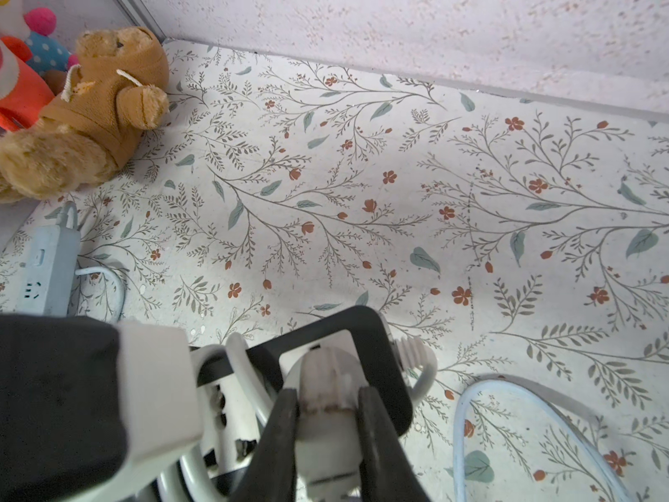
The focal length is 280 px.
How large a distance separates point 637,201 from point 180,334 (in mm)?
378

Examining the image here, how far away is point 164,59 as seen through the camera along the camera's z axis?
421 millimetres

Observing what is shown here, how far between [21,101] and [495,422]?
62.6 centimetres

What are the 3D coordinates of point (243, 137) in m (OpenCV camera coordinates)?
(-0.131, -0.152, 0.394)

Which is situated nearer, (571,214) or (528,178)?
(571,214)

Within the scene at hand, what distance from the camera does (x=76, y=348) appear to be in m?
0.059

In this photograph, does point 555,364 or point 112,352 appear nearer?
point 112,352

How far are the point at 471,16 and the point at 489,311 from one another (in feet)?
1.007

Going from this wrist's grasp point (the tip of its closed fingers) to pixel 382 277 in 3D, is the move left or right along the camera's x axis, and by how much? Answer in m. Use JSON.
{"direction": "right", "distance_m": 0.050}

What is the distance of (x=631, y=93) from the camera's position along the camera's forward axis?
1.016 ft

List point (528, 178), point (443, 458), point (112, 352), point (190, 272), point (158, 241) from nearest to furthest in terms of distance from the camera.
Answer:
point (112, 352) → point (443, 458) → point (528, 178) → point (190, 272) → point (158, 241)

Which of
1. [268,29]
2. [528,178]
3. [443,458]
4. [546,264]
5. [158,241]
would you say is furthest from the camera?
[268,29]

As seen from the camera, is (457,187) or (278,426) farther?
(457,187)

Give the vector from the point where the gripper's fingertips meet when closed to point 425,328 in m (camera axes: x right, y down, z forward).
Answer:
(0.086, 0.018, 0.167)

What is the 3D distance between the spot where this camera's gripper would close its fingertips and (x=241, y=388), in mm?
57

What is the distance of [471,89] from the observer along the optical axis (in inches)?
13.52

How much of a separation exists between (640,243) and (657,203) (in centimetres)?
4.3

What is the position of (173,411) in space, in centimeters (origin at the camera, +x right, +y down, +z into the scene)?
(-4.1, 3.8, 7.1)

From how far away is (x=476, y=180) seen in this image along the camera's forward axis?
303 mm

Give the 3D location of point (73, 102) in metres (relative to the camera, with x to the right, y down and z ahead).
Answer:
(-0.341, -0.181, 0.354)

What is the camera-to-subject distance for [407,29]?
0.359 metres

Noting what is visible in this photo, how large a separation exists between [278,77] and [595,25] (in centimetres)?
37.6

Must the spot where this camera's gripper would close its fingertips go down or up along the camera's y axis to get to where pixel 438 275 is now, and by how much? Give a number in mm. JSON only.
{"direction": "up", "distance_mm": 27}

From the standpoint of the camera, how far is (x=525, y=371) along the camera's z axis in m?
0.238

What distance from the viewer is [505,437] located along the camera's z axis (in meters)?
0.226

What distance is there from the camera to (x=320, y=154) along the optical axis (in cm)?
35.7

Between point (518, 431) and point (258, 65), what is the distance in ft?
1.754
